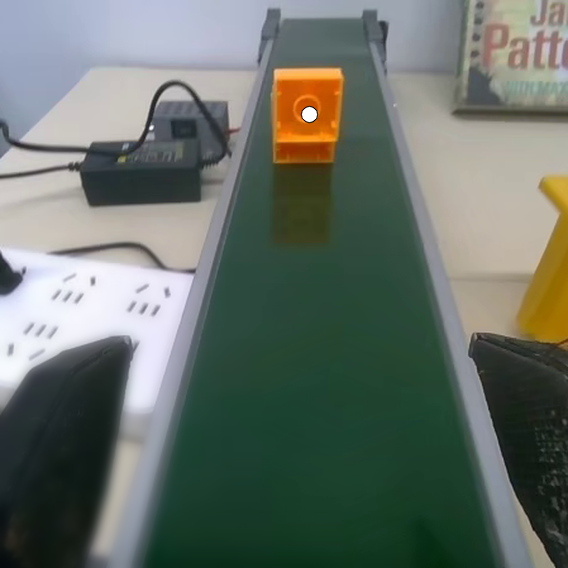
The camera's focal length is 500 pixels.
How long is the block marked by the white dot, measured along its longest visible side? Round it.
5cm
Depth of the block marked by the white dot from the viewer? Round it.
24cm
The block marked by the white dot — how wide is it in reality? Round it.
3cm
